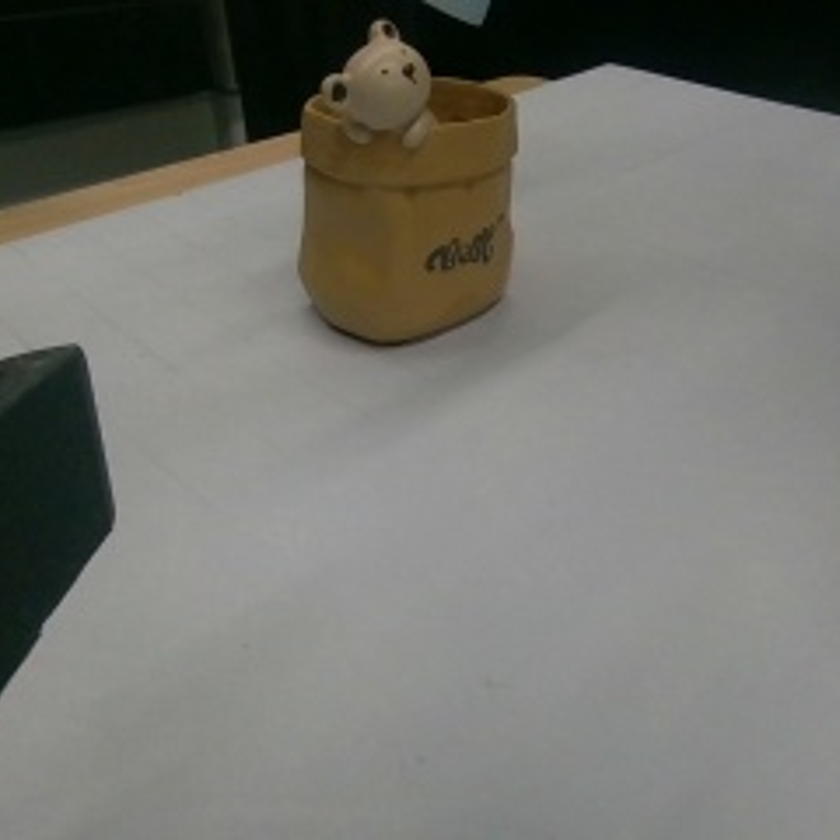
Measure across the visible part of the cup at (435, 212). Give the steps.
Actual size ~ 7.4 cm
Opposite edges: (307, 209), (510, 214)
Size in the image = sqrt((510 - 307)**2 + (214 - 209)**2) = 203 px
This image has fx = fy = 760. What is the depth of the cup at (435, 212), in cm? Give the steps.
Depth = focal length * actual size / size in the image = 760 * 7.4 / 203 = 27.7 cm
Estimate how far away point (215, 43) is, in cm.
167.5
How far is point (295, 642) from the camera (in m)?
0.18
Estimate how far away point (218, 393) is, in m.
0.26
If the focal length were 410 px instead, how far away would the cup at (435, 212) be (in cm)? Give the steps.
Depth = focal length * actual size / size in the image = 410 * 7.4 / 203 = 14.9 cm
